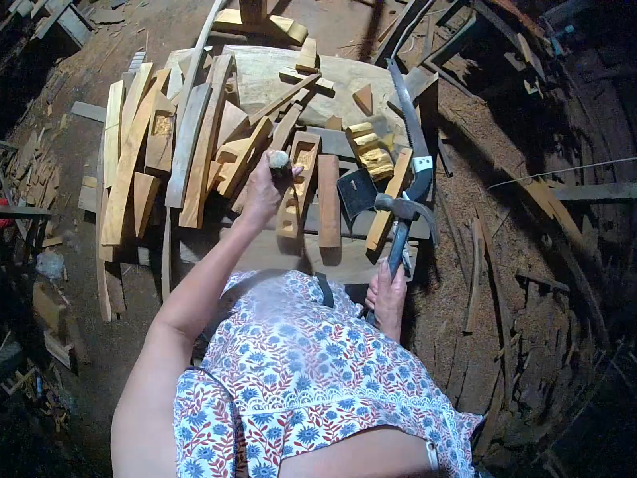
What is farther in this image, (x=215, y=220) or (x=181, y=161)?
(x=215, y=220)

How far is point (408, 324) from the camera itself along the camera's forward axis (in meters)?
1.46

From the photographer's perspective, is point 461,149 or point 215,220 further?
point 461,149

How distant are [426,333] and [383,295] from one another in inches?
51.23

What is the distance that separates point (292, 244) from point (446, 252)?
4.129 feet

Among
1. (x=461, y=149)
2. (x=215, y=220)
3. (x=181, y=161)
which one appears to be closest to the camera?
(x=181, y=161)

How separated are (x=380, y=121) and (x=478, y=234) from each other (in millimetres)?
1260

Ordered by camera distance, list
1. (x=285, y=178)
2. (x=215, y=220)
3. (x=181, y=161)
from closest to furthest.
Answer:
(x=285, y=178)
(x=181, y=161)
(x=215, y=220)

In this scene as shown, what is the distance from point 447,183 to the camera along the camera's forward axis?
1408mm

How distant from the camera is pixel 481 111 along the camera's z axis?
1488mm

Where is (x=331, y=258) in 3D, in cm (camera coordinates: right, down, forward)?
(3.4, 4.7, 61.0)

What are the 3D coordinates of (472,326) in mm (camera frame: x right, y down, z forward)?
(1059, 587, 1356)

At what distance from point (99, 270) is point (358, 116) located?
867mm

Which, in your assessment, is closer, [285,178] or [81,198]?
[285,178]

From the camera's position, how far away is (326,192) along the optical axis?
563 mm

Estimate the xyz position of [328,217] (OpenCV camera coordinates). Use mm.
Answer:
(23, -50, 568)

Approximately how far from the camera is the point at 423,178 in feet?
2.06

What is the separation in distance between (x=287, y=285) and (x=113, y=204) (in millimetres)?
413

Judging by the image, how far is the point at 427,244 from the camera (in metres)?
1.43

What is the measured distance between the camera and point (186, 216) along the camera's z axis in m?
0.46

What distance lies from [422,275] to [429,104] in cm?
118.6

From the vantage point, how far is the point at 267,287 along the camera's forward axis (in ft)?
1.27

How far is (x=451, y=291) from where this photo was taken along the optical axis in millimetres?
1439
